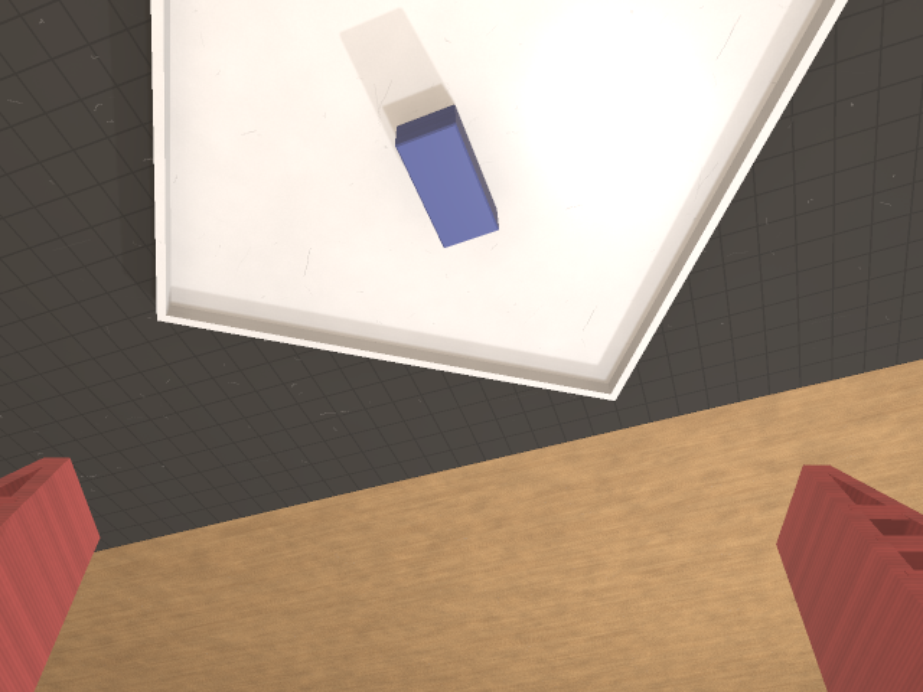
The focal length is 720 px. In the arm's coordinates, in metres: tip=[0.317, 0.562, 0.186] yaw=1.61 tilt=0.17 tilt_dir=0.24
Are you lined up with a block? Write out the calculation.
Block: pixel (447, 176)
Spot straight below the gripper: (438, 10)
Gap right in the picture ≈ 0.003 m
Gap up in the picture ≈ -0.057 m
Picture right, in the arm's axes = (cos(yaw), sin(yaw)) = (cos(1.61), sin(1.61)) = (-0.039, 0.999)
Picture up, in the arm's axes = (-sin(yaw), cos(yaw)) = (-0.999, -0.039)
Move = gap right * picture right + gap up * picture up = 0.003 * (-0.039, 0.999) + (-0.057) * (-0.999, -0.039) = (0.057, 0.005) m
Target = tip + move = (0.317, 0.562) + (0.057, 0.005) = (0.374, 0.567) m
Length of the move = sqrt(0.057^2 + 0.005^2) = 0.057 m
Lined up (within 0.02 m)? 0.057 >= 0.02, so no
